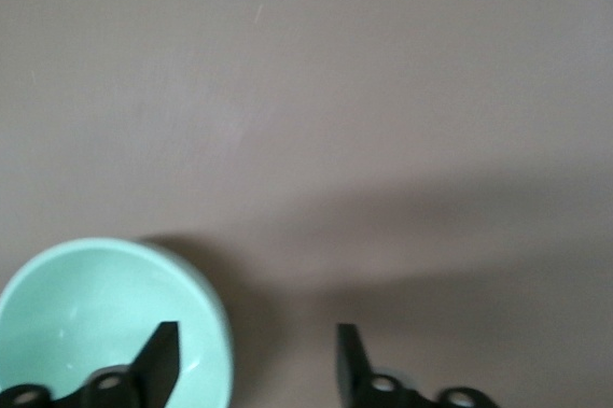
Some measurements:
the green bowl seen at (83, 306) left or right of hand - Left.
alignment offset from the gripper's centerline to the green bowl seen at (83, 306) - Left: 4.6 inches; down: 0.9 inches.
